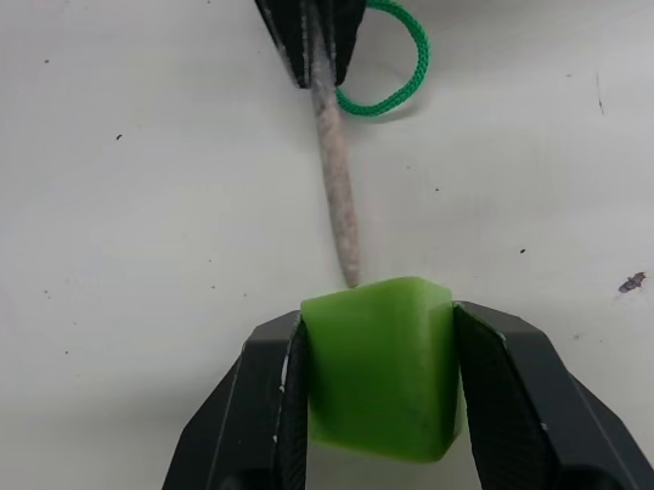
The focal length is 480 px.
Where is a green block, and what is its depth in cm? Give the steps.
Location: (385, 373)
Edge pixels: (376, 284), (388, 455)
Apparent size = sqrt((388 - 376)^2 + (455 - 284)^2) = 171 px
True size: about 3.0 cm
Depth = focal length * true size / apparent size = 480 * 3.0 / 171 = 8.4 cm
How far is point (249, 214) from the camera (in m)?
0.109
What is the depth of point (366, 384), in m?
0.084
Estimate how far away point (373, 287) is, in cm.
8.4
